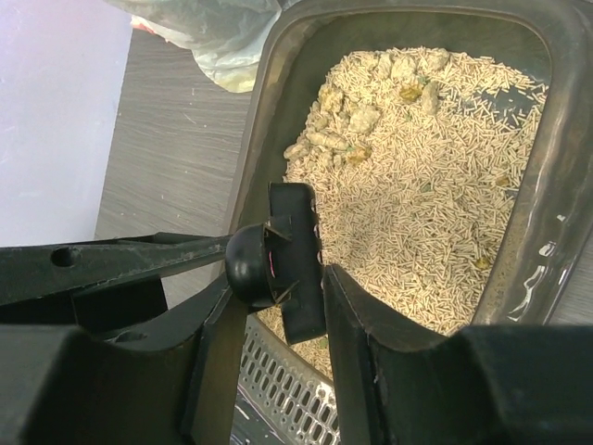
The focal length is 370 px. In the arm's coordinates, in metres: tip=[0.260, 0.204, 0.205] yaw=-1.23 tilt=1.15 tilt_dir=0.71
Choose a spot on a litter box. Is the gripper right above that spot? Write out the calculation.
Litter box: at (540, 37)
Where the gripper would land: (430, 274)
Error right in the image ≈ 0.089 m
Error up in the image ≈ 0.107 m
Image right, in the arm's axes = (cos(yaw), sin(yaw)) = (cos(-1.23), sin(-1.23)) = (0.334, -0.942)
Image up, in the arm's axes = (-sin(yaw), cos(yaw)) = (0.942, 0.334)
Move = error right × image right + error up × image up = 0.089 × (0.334, -0.942) + 0.107 × (0.942, 0.334) = (0.131, -0.048) m
New position = tip + move = (0.260, 0.204) + (0.131, -0.048) = (0.391, 0.156) m
Distance to move = √(0.131² + (-0.048)²) = 0.140 m
Lined up (within 0.02 m)? 0.140 ≥ 0.02, so no
